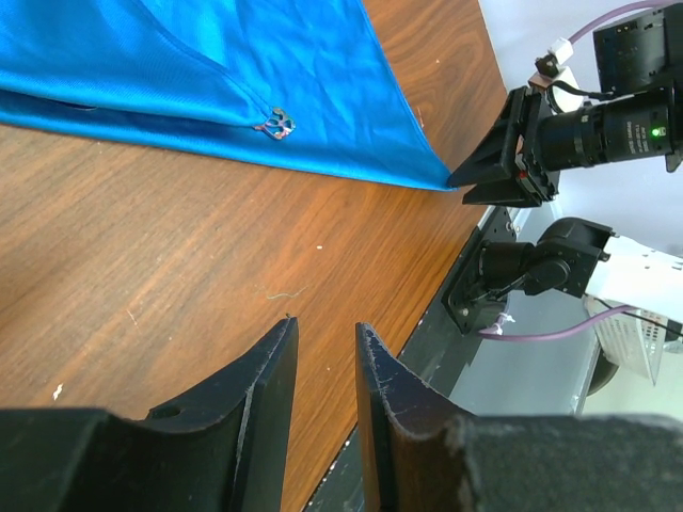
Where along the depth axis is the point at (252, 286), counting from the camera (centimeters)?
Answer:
approx. 32.3 cm
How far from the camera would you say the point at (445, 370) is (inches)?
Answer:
approx. 20.2 in
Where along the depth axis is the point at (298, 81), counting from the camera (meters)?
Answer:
approx. 0.348 m
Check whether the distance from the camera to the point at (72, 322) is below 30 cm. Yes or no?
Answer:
yes
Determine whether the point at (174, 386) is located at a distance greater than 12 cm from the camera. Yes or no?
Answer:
yes
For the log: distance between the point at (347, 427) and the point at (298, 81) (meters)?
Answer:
approx. 0.319 m
